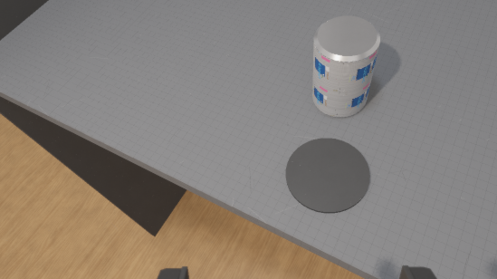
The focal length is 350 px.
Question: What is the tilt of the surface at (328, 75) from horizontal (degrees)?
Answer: 90 degrees

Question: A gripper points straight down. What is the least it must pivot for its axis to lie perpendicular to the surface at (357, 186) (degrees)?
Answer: 0 degrees

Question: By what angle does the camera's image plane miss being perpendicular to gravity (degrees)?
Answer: 34 degrees

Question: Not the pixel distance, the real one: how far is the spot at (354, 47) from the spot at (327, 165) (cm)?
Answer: 14.1 centimeters

